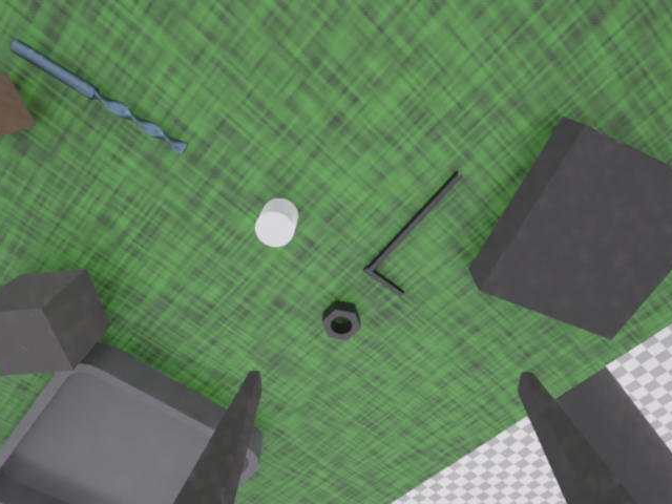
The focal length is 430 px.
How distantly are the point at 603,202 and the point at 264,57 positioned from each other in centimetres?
16.3

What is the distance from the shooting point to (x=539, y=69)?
18.4 cm

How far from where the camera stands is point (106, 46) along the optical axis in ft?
0.614

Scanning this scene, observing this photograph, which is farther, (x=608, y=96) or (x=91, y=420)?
(x=91, y=420)

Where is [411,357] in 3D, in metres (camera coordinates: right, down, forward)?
(0.046, 0.065, 0.259)

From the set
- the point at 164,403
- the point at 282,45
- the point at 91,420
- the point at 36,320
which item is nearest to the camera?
the point at 282,45

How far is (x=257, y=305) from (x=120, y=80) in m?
0.129

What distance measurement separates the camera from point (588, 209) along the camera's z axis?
187mm

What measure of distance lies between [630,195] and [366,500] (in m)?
0.277

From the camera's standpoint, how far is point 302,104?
0.638ft

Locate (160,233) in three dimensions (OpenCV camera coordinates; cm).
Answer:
(-9.1, -1.0, 22.7)

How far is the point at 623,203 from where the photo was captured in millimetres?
185

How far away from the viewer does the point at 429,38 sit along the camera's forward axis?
7.09 inches

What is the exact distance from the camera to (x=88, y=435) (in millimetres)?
294

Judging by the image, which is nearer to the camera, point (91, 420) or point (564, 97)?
point (564, 97)

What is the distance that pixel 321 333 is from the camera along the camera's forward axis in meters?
0.253

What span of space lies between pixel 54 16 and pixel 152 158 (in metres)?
0.066
